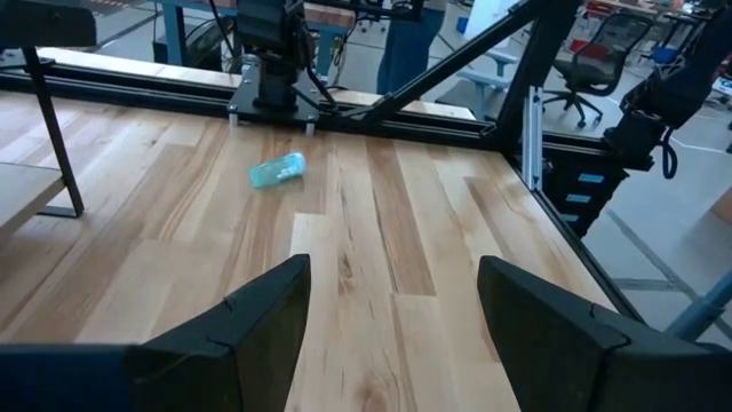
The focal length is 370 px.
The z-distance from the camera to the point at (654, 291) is 173.8 centimetres.
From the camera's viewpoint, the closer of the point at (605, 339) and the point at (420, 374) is the point at (605, 339).
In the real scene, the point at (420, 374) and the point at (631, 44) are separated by 436.1 centimetres, point to point.
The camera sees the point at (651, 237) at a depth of 213.0 centimetres.
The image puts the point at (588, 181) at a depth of 63.1 centimetres.
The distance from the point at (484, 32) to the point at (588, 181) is 32.2 centimetres.
